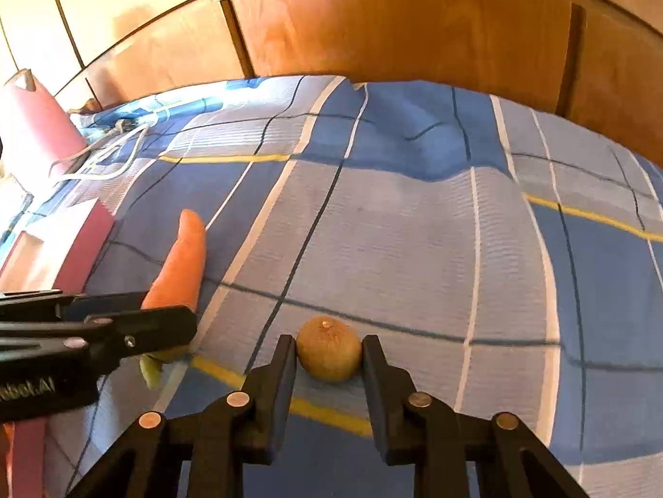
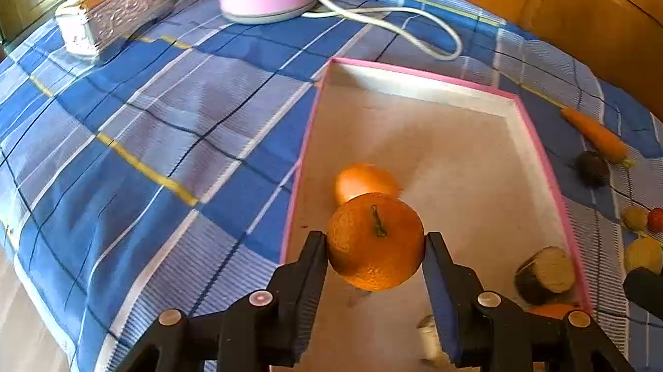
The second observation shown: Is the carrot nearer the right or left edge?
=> Right.
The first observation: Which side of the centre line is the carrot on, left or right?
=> Left.
